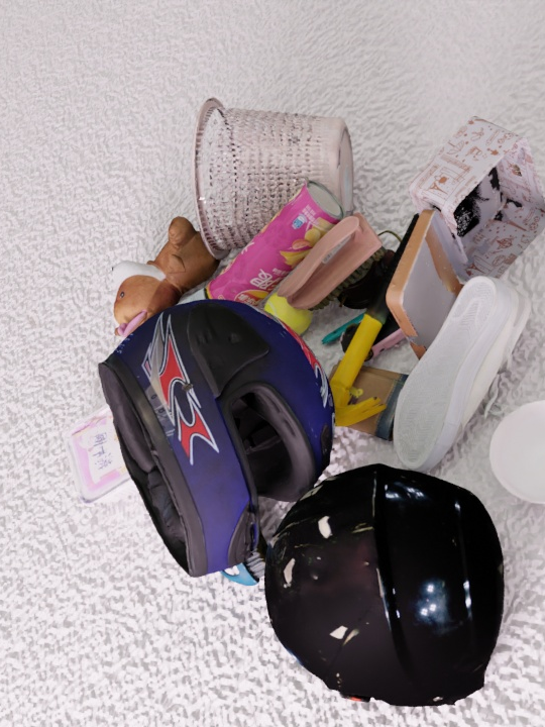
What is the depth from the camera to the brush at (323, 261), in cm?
118.3
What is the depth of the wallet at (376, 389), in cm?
115.9
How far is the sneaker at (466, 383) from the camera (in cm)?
107.9
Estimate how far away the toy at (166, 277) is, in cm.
135.8
